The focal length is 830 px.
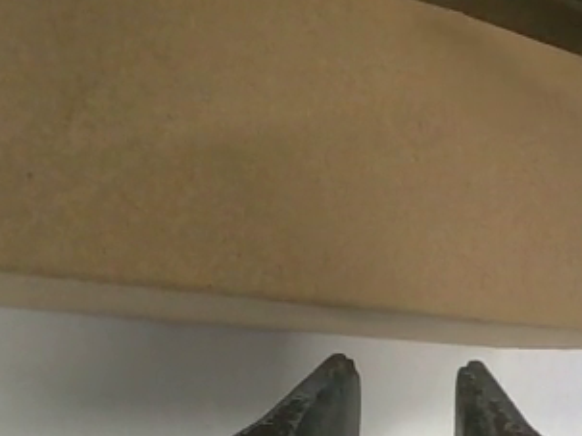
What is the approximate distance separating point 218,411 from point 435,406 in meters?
0.062

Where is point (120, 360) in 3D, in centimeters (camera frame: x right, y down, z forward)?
(-3.7, 3.2, 19.3)

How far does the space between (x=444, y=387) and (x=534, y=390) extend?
0.110ft

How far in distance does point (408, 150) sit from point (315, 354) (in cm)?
9.7

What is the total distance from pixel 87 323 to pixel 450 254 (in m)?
0.094

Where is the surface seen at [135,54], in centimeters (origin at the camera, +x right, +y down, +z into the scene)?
(-1.9, -2.1, 11.2)

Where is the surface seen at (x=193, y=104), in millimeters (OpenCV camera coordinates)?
(-12, -15, 115)

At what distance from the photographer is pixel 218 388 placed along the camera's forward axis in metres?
0.201

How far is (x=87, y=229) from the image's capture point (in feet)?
0.357

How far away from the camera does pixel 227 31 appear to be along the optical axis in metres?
0.118

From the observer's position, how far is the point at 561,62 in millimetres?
143

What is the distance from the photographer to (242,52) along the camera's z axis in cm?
11.9

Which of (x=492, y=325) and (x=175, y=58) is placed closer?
(x=175, y=58)

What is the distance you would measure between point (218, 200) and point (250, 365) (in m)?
0.098

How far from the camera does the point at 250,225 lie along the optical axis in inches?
4.62

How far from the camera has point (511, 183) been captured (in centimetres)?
13.6

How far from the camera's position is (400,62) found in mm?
129

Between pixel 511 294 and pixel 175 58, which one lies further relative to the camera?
pixel 511 294

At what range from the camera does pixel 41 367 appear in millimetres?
187

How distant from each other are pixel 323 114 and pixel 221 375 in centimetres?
9.7
